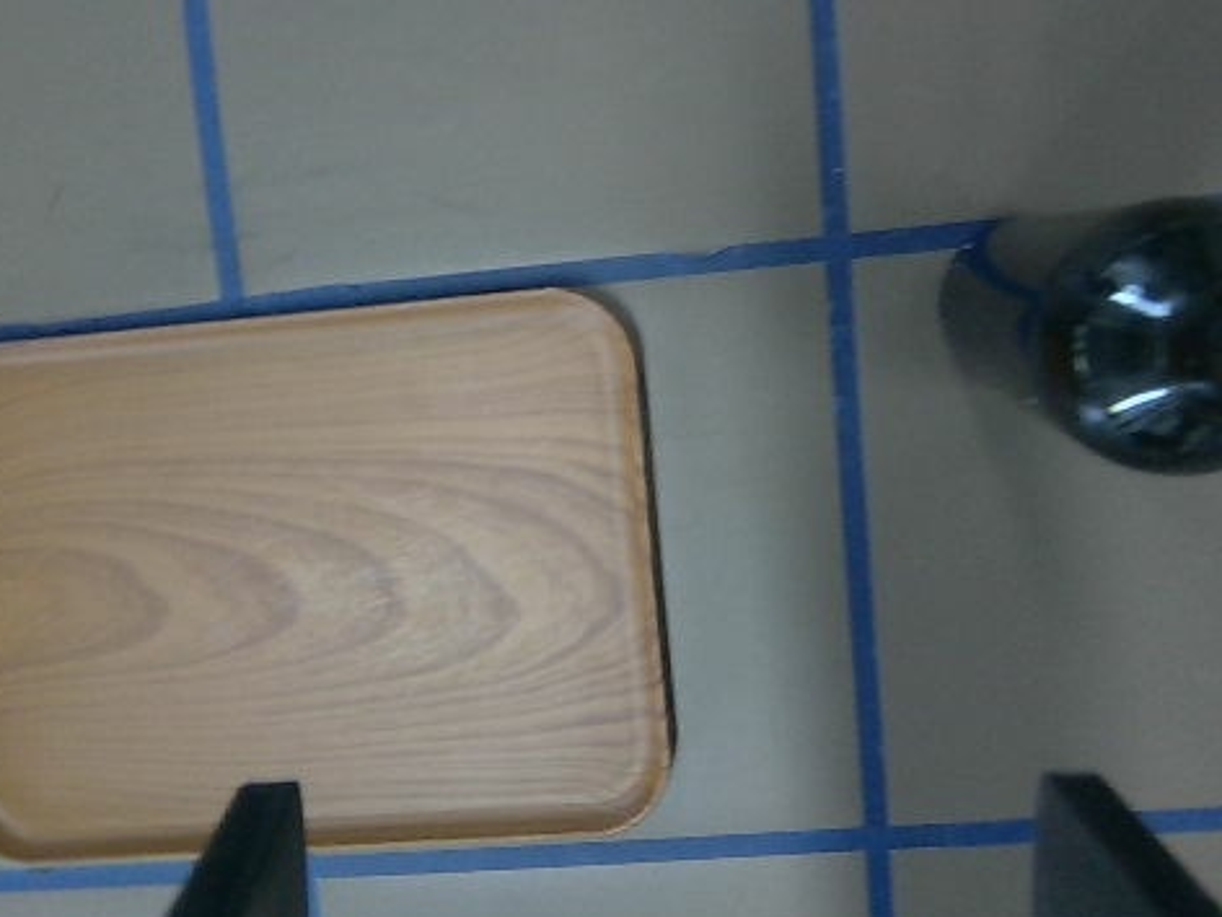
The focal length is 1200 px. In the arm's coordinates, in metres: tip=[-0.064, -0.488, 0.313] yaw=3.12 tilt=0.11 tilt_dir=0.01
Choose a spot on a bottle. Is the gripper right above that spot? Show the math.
Bottle: pixel (1174, 332)
Where the gripper would land: (685, 434)
Gap right in the picture ≈ 0.119 m
Gap up in the picture ≈ 0.054 m
Picture right, in the arm's axes = (cos(yaw), sin(yaw)) = (cos(3.12), sin(3.12)) = (-1.000, 0.022)
Picture up, in the arm's axes = (-sin(yaw), cos(yaw)) = (-0.022, -1.000)
Move = gap right × picture right + gap up × picture up = 0.119 × (-1.000, 0.022) + 0.054 × (-0.022, -1.000) = (-0.120, -0.051) m
New position = tip + move = (-0.064, -0.488) + (-0.120, -0.051) = (-0.184, -0.539) m
Distance to move = √((-0.120)² + (-0.051)²) = 0.130 m
Lined up (within 0.02 m)? 0.130 ≥ 0.02, so no
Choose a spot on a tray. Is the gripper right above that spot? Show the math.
Tray: pixel (335, 553)
Where the gripper would land: (685, 434)
Gap right in the picture ≈ -0.143 m
Gap up in the picture ≈ -0.050 m
Picture right, in the arm's axes = (cos(yaw), sin(yaw)) = (cos(3.12), sin(3.12)) = (-1.000, 0.022)
Picture up, in the arm's axes = (-sin(yaw), cos(yaw)) = (-0.022, -1.000)
Move = gap right × picture right + gap up × picture up = -0.143 × (-1.000, 0.022) + (-0.050) × (-0.022, -1.000) = (0.144, 0.047) m
New position = tip + move = (-0.064, -0.488) + (0.144, 0.047) = (0.080, -0.441) m
Distance to move = √(0.144² + 0.047²) = 0.151 m
Lined up (within 0.02 m)? 0.151 ≥ 0.02, so no
